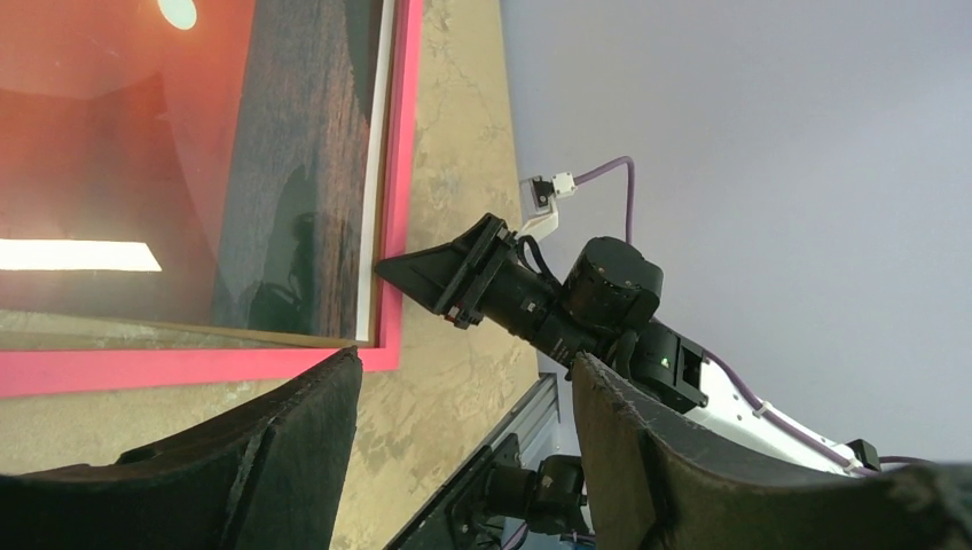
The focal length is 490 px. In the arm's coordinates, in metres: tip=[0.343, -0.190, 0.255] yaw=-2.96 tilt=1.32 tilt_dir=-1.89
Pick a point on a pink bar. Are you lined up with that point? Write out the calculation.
Pink bar: at (38, 372)
Going straight down, the gripper lands at: (74, 360)
Gap right in the picture ≈ -0.014 m
Gap up in the picture ≈ -0.007 m
Picture right, in the arm's axes = (cos(yaw), sin(yaw)) = (cos(-2.96), sin(-2.96)) = (-0.984, -0.181)
Picture up, in the arm's axes = (-sin(yaw), cos(yaw)) = (0.181, -0.984)
Move = gap right × picture right + gap up × picture up = -0.014 × (-0.984, -0.181) + (-0.007) × (0.181, -0.984) = (0.013, 0.009) m
New position = tip + move = (0.343, -0.190) + (0.013, 0.009) = (0.356, -0.181) m
Distance to move = √(0.013² + 0.009²) = 0.016 m
Lined up (within 0.02 m)? 0.016 < 0.02, so yes
